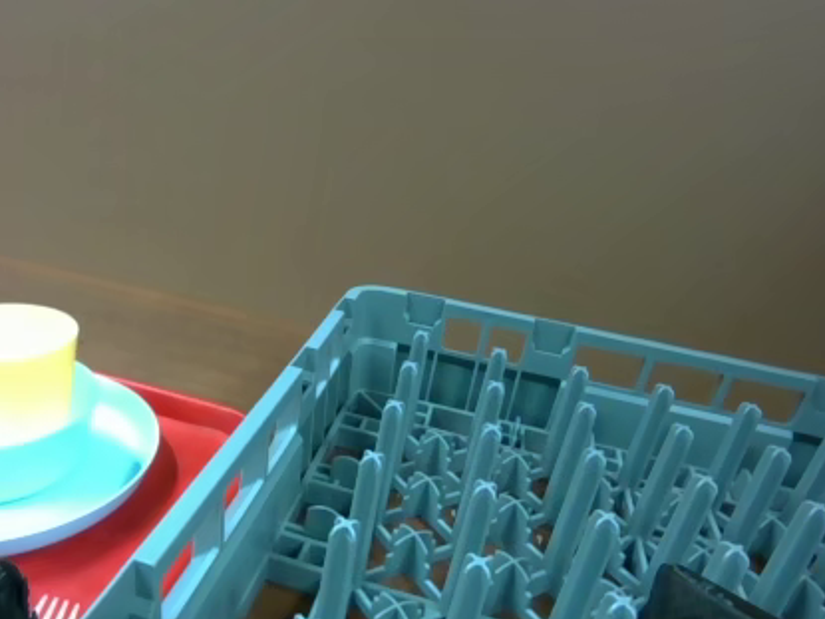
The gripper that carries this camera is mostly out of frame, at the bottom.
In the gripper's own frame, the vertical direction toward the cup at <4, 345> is down.
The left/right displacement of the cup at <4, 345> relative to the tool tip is 19 centimeters to the left.
